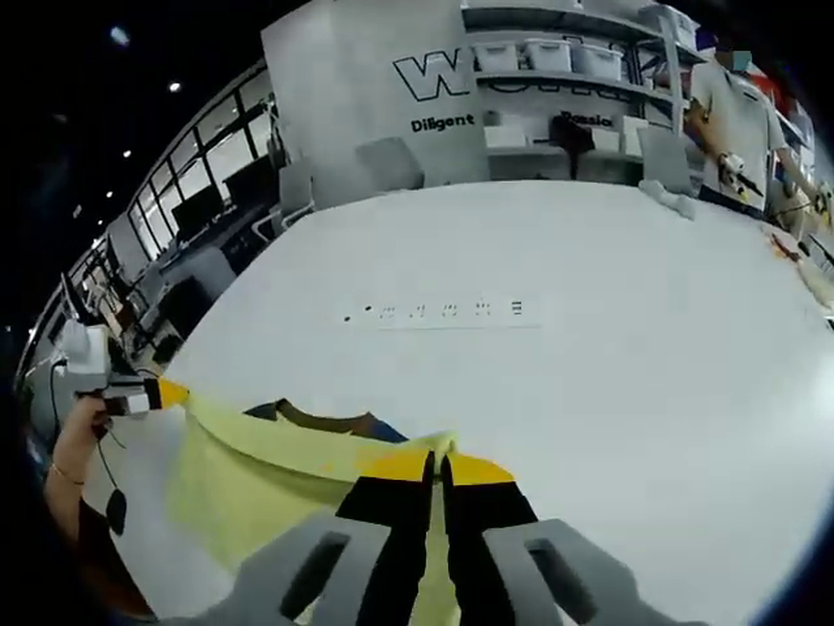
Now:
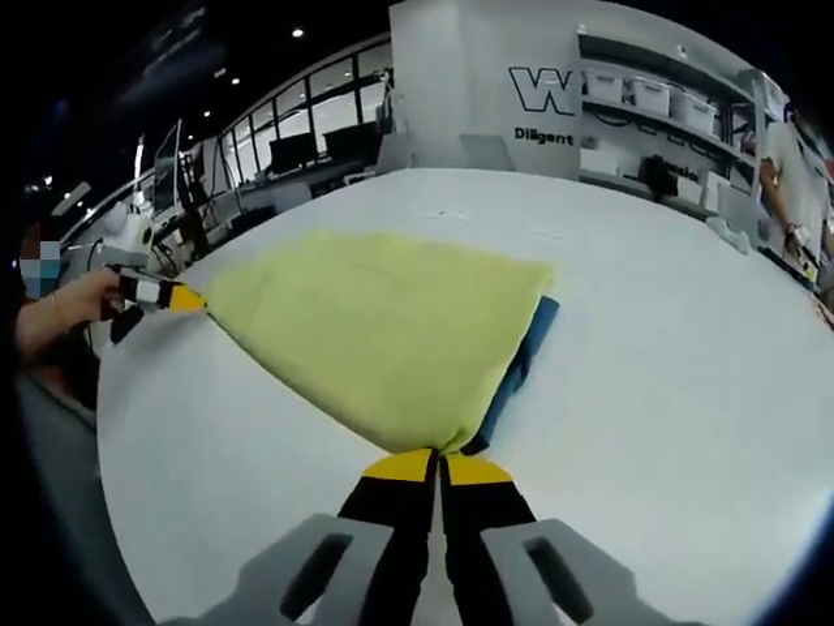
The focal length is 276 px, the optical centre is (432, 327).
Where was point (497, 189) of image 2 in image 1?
[403, 238]
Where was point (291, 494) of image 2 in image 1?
out of view
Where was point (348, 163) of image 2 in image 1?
[253, 209]
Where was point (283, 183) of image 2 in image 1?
[196, 251]
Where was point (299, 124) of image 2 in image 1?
[198, 176]
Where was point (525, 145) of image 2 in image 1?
[425, 137]
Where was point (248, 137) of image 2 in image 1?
[153, 203]
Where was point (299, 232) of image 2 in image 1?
[216, 376]
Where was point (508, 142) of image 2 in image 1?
[408, 141]
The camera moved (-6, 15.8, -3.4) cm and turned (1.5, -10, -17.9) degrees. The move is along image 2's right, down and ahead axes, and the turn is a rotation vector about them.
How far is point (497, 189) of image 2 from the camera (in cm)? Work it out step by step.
Same point in image 1: (403, 238)
Lens distortion: too large to triangulate
Depth by eye ≈ 57.1 cm
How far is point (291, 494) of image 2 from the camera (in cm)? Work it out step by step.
Same point in image 1: out of view, so can't triangulate
Depth by eye ≈ 10.7 cm
